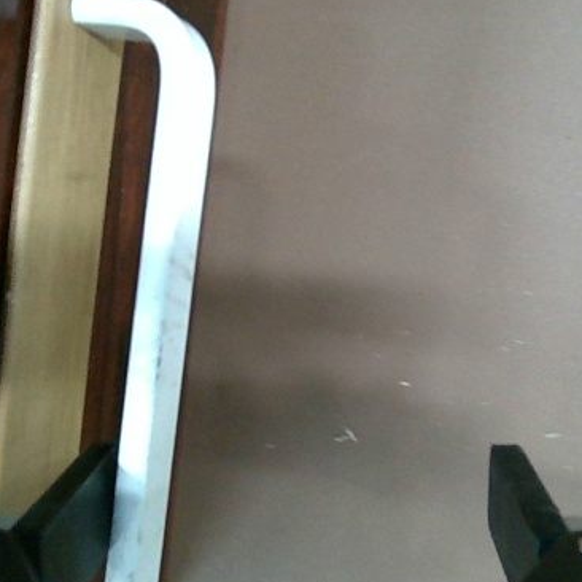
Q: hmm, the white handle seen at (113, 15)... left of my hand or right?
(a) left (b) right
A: a
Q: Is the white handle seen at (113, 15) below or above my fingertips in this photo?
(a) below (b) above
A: b
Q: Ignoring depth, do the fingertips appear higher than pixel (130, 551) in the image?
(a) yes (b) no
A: a
